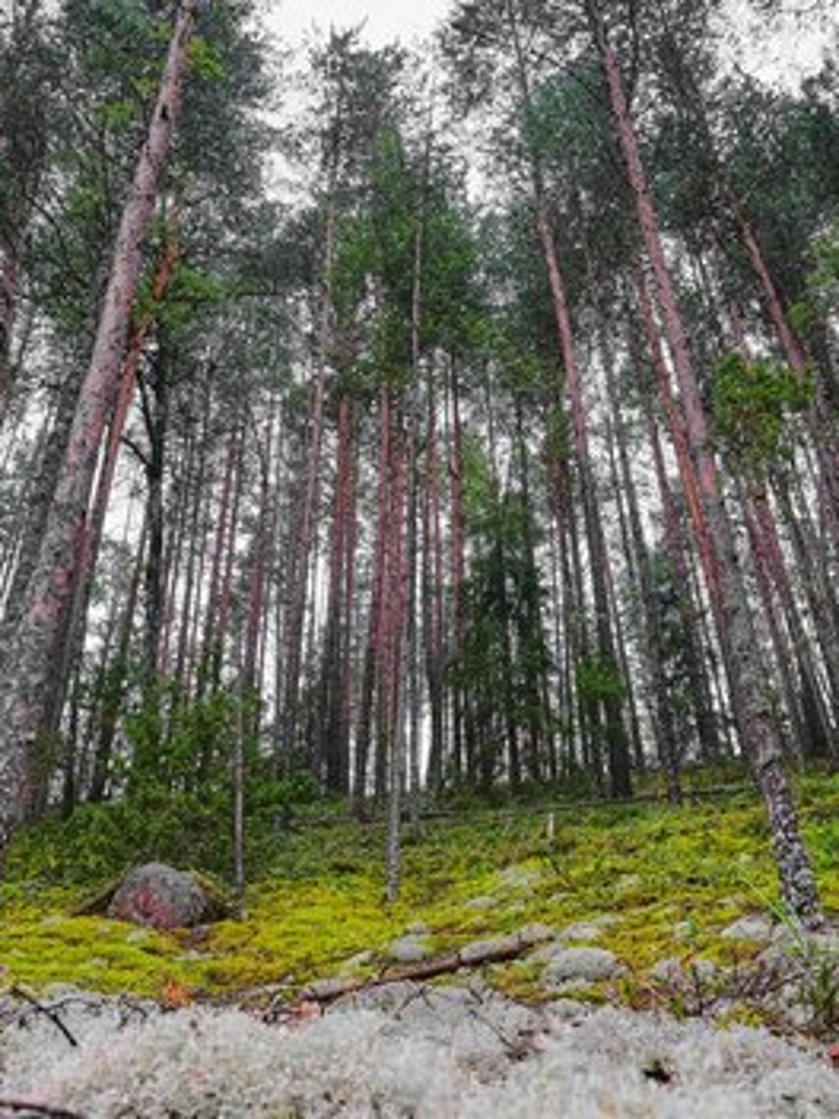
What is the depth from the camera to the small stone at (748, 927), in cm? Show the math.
Opposite edges: (723, 927), (783, 930)
Actual span parallel to the image plane: about 33.2 cm
Span in the image = sqrt((783 - 723)^2 + (930 - 927)^2) = 60 px
Focal length: about 790 px
Distance from the camera = focal length * actual span / span in the image = 790 * 33.2 / 60 = 437.1 cm
